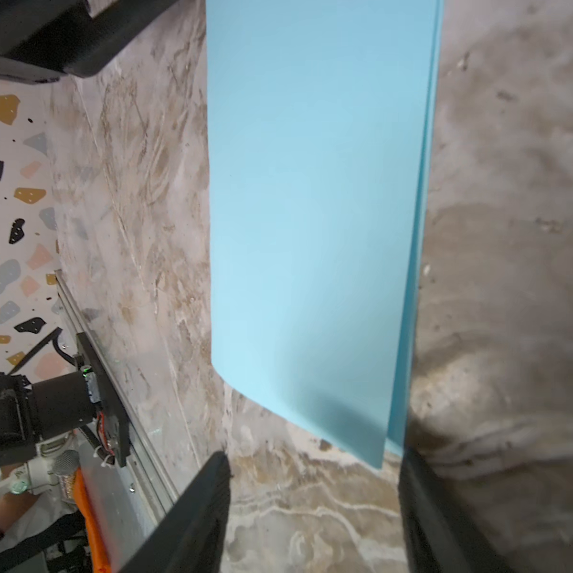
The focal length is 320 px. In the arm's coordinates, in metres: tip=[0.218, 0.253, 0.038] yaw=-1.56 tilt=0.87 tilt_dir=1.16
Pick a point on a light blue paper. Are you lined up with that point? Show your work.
Light blue paper: pixel (323, 72)
Where the gripper would land if lowered straight down: (355, 438)
Offset right in the picture ≈ -0.013 m
Offset up in the picture ≈ 0.109 m
Picture right, in the arm's axes = (cos(yaw), sin(yaw)) = (cos(-1.56), sin(-1.56)) = (0.011, -1.000)
Picture up, in the arm's axes = (-sin(yaw), cos(yaw)) = (1.000, 0.011)
Move = offset right × picture right + offset up × picture up = -0.013 × (0.011, -1.000) + 0.109 × (1.000, 0.011) = (0.109, 0.014) m
Target = tip + move = (0.218, 0.253) + (0.109, 0.014) = (0.327, 0.267) m
Length of the move = √(0.109² + 0.014²) = 0.110 m
Lined up (within 0.02 m)? 0.110 ≥ 0.02, so no
